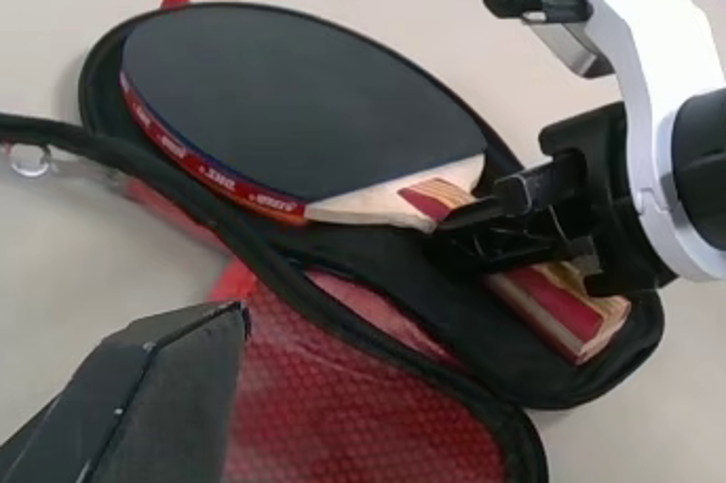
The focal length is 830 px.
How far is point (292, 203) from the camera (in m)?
0.31
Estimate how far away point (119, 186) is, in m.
0.32
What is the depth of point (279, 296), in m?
0.28
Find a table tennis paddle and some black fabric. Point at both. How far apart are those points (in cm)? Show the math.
Table tennis paddle: pixel (326, 87), depth ≈ 39.0 cm
Black fabric: pixel (467, 319), depth ≈ 29.6 cm
Gap across the image ≈ 12.1 cm
Depth gap = 39.0 - 29.6 = 9.4 cm
Distance = √(gap across the image² + depth gap²) = √(12.1² + 9.4²) = 15.3 cm
